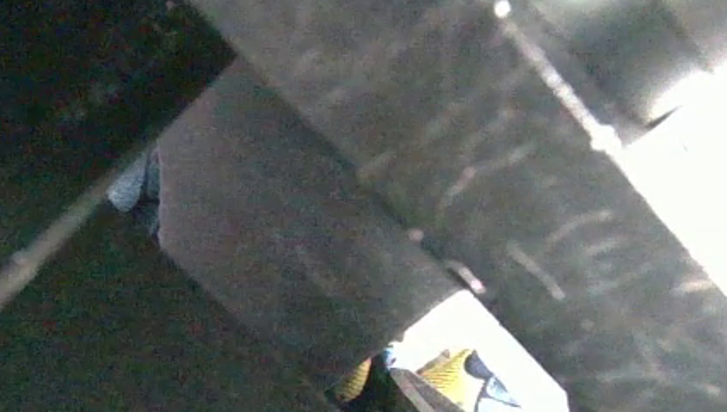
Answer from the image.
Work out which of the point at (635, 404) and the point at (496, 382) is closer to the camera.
the point at (635, 404)

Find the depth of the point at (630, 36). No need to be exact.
about 43 mm

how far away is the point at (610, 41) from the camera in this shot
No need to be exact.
about 43 mm

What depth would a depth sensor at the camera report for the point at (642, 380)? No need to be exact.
about 39 mm

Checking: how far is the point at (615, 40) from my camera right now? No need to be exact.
about 43 mm

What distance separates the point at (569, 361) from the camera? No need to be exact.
about 39 mm

